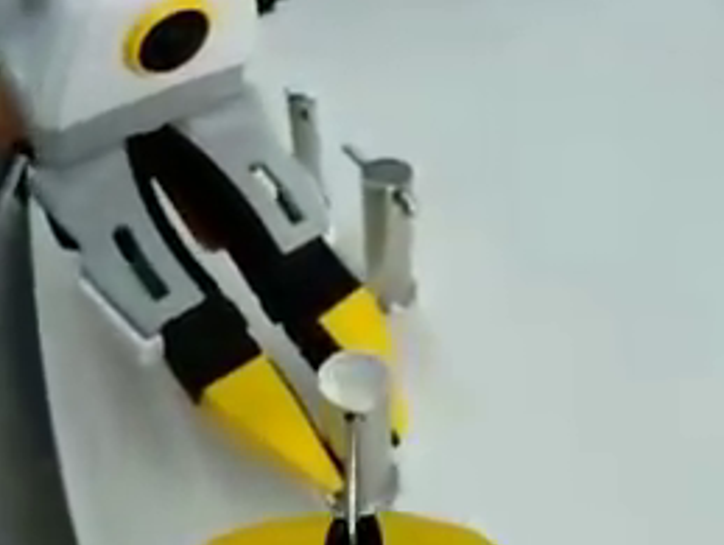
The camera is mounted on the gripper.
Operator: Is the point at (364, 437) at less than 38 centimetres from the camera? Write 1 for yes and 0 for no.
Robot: 1
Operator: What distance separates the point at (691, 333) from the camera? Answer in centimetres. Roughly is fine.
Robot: 23 centimetres
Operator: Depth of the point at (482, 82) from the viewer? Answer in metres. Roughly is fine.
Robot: 0.41 metres
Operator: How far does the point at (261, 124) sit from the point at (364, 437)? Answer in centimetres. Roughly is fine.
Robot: 11 centimetres
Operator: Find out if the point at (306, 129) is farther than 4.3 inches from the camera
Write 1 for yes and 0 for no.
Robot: 1
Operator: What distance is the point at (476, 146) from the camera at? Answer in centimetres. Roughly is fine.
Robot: 34 centimetres
